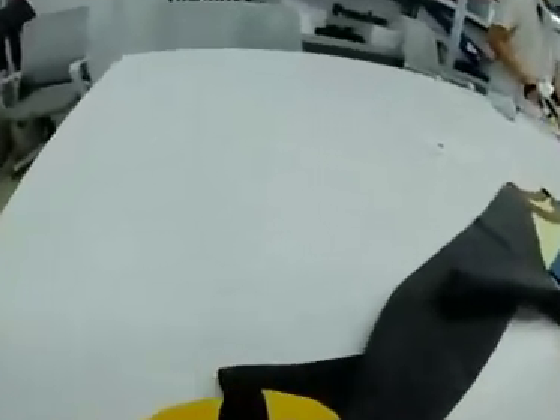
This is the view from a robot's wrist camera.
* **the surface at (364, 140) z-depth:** 14 inches
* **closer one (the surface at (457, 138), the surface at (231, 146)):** the surface at (231, 146)
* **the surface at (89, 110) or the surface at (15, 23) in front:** the surface at (89, 110)
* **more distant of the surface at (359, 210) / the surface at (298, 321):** the surface at (359, 210)
